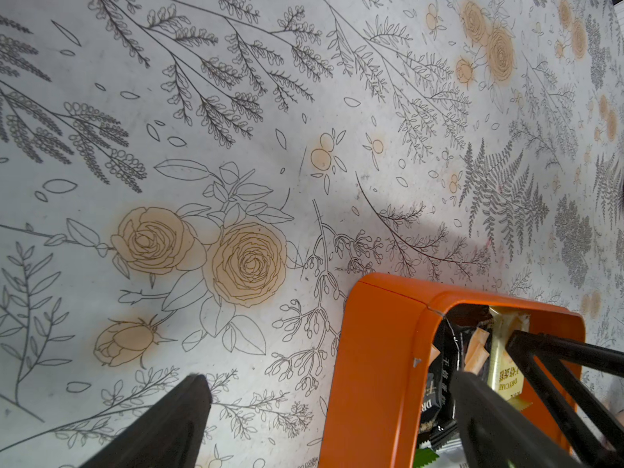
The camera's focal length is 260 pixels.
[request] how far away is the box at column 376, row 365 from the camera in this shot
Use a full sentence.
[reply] The range from the camera to the box at column 376, row 365 is 13.2 centimetres.
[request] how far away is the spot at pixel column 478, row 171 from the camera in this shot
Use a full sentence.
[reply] The range from the camera to the spot at pixel column 478, row 171 is 21.4 centimetres.
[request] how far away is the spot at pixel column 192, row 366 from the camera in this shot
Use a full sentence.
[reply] The range from the camera to the spot at pixel column 192, row 366 is 12.2 centimetres.
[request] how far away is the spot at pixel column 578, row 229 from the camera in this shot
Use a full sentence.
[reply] The range from the camera to the spot at pixel column 578, row 229 is 31.4 centimetres.
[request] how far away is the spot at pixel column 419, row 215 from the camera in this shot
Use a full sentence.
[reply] The range from the camera to the spot at pixel column 419, row 215 is 18.4 centimetres.
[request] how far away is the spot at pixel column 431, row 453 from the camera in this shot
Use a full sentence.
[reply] The range from the camera to the spot at pixel column 431, row 453 is 15.1 centimetres.
